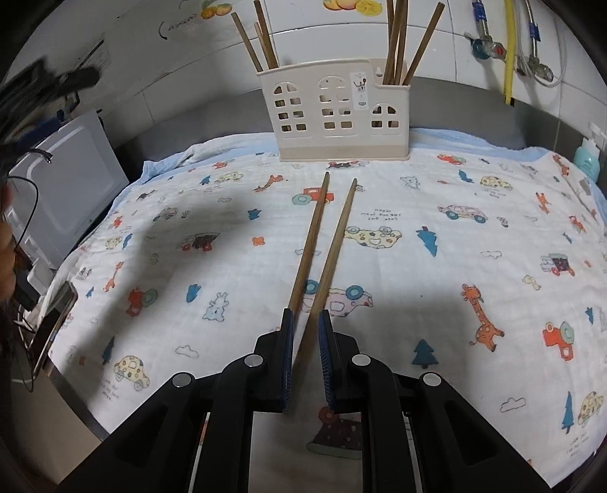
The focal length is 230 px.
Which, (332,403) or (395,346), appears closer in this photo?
(332,403)

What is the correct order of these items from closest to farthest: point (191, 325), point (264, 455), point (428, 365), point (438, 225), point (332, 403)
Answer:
point (332, 403), point (264, 455), point (428, 365), point (191, 325), point (438, 225)

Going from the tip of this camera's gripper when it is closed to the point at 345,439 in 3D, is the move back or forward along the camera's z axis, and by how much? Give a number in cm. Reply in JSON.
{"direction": "back", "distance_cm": 3.4}

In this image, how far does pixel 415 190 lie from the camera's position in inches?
8.98

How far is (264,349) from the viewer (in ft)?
0.29

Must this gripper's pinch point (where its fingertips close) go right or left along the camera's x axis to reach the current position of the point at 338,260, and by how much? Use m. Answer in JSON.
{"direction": "right", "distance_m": 0.027}

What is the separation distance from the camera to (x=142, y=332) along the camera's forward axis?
162mm

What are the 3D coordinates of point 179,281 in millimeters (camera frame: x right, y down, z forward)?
(-116, 22, 197)

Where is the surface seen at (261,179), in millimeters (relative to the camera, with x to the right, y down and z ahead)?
(-55, -105, 300)

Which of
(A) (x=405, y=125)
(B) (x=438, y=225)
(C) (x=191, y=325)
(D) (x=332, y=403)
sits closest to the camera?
(D) (x=332, y=403)

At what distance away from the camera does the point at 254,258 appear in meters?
0.20

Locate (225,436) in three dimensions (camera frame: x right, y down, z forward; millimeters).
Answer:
(-20, 46, 45)

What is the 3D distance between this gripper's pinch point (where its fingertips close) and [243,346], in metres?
0.05

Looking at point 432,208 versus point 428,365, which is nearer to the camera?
point 428,365

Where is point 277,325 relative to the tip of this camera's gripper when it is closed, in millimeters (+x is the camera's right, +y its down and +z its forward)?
(-19, 9, 24)

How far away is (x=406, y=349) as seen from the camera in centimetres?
12.4

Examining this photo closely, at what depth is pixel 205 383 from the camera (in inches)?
2.74

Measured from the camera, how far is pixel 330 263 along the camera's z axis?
0.18 meters

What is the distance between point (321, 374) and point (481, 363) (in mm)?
103

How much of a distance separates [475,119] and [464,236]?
1.087ft

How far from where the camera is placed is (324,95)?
0.779ft

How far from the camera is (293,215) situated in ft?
0.76

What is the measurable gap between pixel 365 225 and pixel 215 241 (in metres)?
0.15

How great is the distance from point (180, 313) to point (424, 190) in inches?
10.64

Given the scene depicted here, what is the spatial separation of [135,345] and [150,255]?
119 millimetres

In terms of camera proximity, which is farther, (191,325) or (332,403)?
(191,325)

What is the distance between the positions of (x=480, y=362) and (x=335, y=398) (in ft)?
0.36
